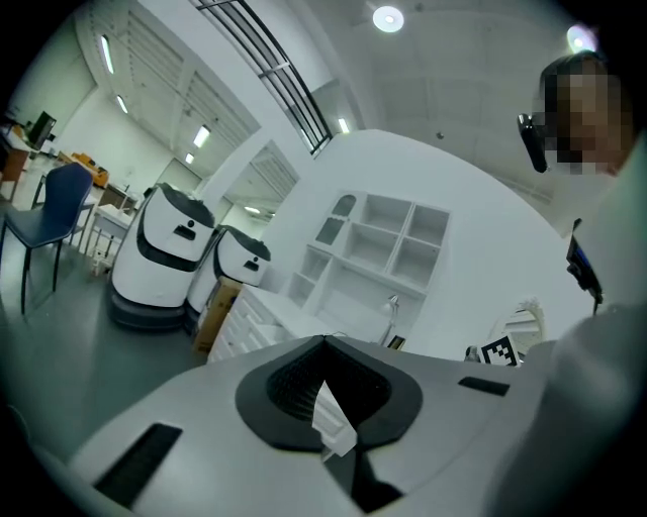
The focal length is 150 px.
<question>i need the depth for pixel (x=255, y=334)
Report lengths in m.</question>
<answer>0.537 m.</answer>
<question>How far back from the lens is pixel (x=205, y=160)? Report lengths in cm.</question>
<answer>355.2 cm.</answer>
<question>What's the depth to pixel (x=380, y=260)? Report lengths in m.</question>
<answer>1.213 m.</answer>
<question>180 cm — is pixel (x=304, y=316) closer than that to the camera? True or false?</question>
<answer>True.</answer>
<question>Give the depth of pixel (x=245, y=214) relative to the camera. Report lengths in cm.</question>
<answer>641.0 cm.</answer>
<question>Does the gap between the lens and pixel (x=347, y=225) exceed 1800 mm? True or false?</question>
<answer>False.</answer>
